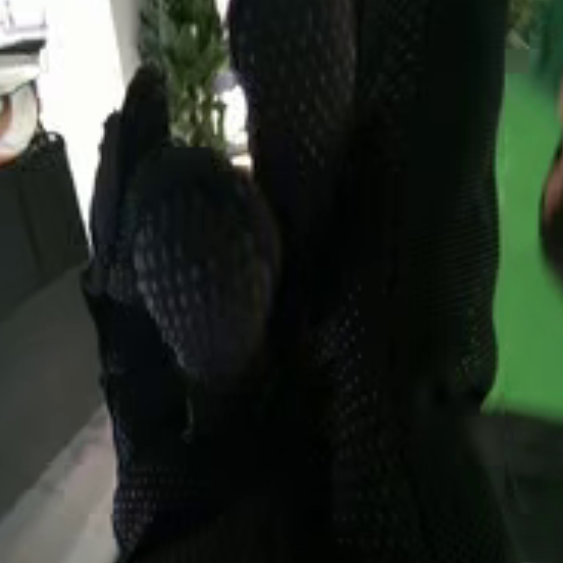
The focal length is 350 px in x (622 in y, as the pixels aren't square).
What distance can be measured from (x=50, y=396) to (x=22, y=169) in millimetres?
252

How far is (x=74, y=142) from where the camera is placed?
7.742 feet

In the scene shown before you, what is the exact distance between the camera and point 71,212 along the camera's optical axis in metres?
0.70

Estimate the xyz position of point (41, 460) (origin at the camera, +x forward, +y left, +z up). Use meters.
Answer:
(0.648, 0.468, -0.196)

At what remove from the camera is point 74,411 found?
2.292ft

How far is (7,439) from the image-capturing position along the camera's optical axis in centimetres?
60.3

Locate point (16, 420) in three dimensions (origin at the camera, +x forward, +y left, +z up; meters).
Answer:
(0.613, 0.491, -0.145)

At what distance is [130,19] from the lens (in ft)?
7.17

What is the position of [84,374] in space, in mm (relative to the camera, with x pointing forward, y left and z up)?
(715, 421, -112)

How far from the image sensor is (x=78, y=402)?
27.75 inches

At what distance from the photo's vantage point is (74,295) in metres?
0.70

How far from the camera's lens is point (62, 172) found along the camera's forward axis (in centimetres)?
68.3

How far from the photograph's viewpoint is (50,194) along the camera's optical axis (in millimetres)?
662
